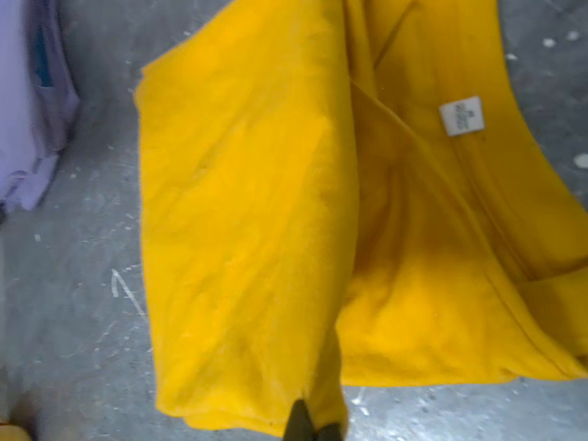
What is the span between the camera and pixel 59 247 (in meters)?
0.434

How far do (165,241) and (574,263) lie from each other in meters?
0.232

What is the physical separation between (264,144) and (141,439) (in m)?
0.280

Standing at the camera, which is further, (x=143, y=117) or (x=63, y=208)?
(x=63, y=208)

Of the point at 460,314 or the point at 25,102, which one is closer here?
the point at 460,314

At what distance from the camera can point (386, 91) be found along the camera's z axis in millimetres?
162

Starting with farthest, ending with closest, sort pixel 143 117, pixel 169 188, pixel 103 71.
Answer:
pixel 103 71
pixel 143 117
pixel 169 188

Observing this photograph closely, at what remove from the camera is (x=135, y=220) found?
0.326 m

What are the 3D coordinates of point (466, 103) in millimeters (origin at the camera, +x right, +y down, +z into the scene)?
(74, -47, 144)

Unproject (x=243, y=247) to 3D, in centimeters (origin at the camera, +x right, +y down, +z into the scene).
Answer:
(-2.8, 1.4, 20.7)

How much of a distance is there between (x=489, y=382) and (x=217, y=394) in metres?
0.138

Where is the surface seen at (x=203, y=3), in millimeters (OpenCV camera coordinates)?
(-66, -150, 265)

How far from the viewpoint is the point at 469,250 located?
0.447 feet

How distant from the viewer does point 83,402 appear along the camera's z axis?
0.399 metres

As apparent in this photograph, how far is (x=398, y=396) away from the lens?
173 mm

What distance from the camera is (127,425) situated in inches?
13.35

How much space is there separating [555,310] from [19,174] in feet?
1.748

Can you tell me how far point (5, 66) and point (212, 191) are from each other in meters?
0.342

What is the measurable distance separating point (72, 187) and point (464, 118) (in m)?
0.411

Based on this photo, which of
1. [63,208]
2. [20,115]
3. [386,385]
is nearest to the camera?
[386,385]

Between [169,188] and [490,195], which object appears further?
[169,188]

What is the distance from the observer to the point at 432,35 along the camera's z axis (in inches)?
6.06

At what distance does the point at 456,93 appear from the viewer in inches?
5.80
